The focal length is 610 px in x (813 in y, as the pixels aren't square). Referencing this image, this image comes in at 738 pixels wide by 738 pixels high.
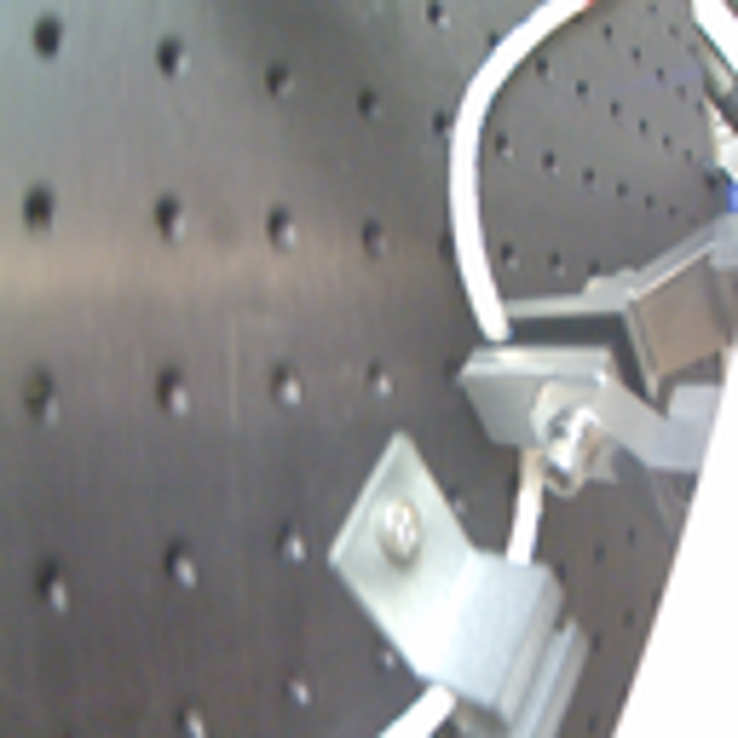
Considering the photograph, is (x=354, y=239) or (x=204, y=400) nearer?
(x=204, y=400)

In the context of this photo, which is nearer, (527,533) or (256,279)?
(256,279)

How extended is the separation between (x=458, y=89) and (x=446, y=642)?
109mm

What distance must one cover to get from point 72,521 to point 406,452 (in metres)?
0.08

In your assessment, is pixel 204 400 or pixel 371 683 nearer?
pixel 204 400

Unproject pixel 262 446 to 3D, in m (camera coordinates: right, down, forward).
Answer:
(-0.021, 0.011, 0.124)

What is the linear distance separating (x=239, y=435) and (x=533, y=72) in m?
0.13

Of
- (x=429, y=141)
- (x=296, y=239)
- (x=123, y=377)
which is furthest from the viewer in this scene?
(x=429, y=141)

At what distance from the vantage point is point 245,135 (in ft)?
0.40

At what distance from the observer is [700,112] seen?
0.27 metres

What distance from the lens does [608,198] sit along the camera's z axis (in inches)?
8.20

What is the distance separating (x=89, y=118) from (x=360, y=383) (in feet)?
0.24

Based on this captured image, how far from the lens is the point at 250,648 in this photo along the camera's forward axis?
0.12m

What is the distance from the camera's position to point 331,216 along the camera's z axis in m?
0.14

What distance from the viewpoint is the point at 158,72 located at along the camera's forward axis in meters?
0.11

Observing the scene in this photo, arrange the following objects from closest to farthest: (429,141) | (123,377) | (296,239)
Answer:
(123,377), (296,239), (429,141)

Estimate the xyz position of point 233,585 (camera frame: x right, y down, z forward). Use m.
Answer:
(-0.027, 0.032, 0.119)

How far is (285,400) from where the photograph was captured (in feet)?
0.43

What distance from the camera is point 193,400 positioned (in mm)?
115

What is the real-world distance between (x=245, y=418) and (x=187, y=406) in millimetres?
13

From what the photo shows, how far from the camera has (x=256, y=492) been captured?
122 millimetres

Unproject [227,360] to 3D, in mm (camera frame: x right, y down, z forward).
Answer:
(-27, -2, 119)

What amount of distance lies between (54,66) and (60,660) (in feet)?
0.27
